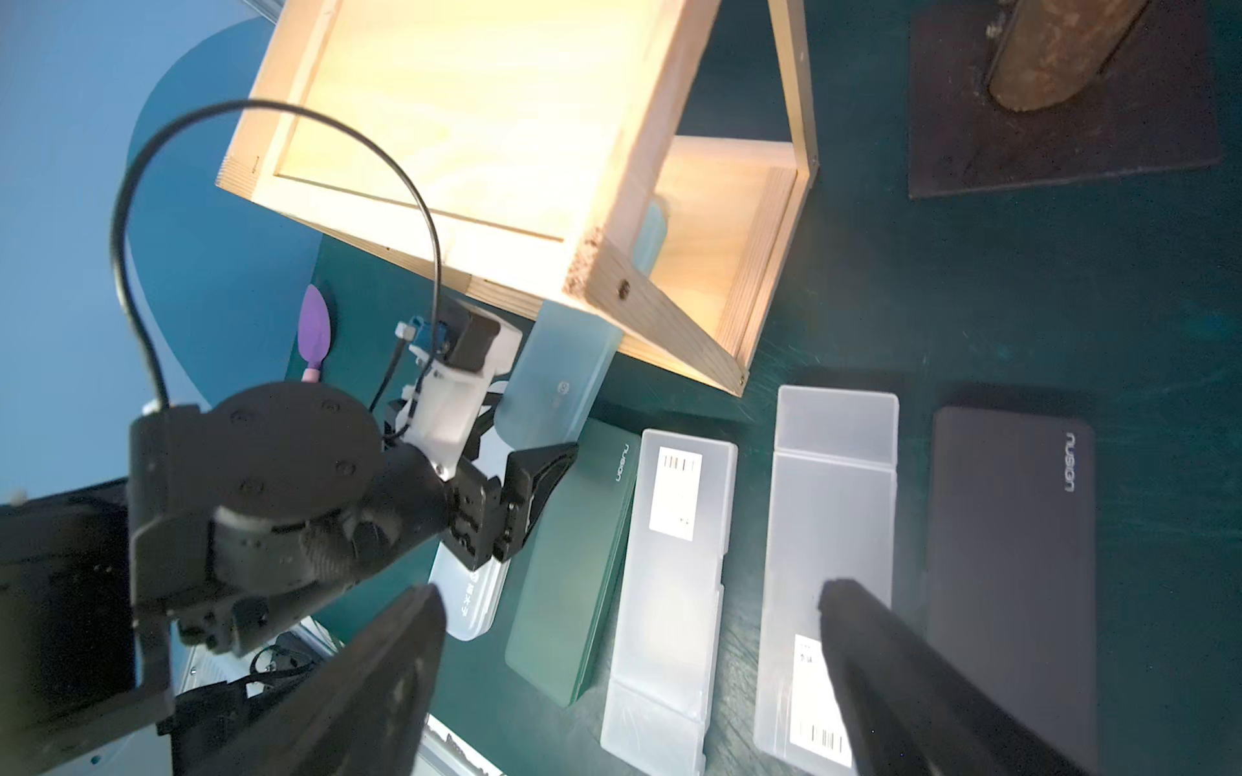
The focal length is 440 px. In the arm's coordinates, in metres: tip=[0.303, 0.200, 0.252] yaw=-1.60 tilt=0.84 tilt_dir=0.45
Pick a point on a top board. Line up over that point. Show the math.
Top board: at (466, 117)
Going straight down, the gripper lands at: (774, 539)
Gap right in the image ≈ -0.093 m
Gap up in the image ≈ 0.180 m
Image right, in the arm's axes = (cos(yaw), sin(yaw)) = (cos(-1.60), sin(-1.60)) = (-0.029, -1.000)
Image up, in the arm's axes = (-sin(yaw), cos(yaw)) = (1.000, -0.029)
Move = gap right × image right + gap up × image up = -0.093 × (-0.029, -1.000) + 0.180 × (1.000, -0.029) = (0.183, 0.088) m
Goal = tip + move = (0.303, 0.200) + (0.183, 0.088) = (0.486, 0.288) m
Length of the move = √(0.183² + 0.088²) = 0.203 m
Already lined up (within 0.02 m)? 0.203 ≥ 0.02, so no
